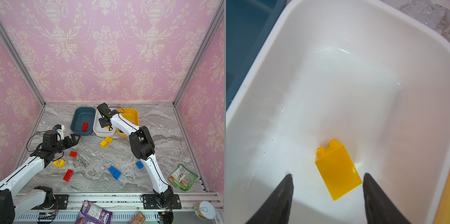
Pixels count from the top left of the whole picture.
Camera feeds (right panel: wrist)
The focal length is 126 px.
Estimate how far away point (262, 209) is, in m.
0.063
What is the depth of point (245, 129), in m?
0.109
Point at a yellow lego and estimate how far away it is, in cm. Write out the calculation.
Location: (337, 168)
Edges: (321, 176), (351, 161)
Apparent span = sqrt((351 - 321)^2 + (176 - 161)^2) = 34 px
True span ≈ 3.1 cm
Depth = focal length * true span / apparent span = 126 * 3.1 / 34 = 11.5 cm
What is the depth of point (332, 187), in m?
0.118
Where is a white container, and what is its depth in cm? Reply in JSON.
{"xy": [437, 58], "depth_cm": 11.1}
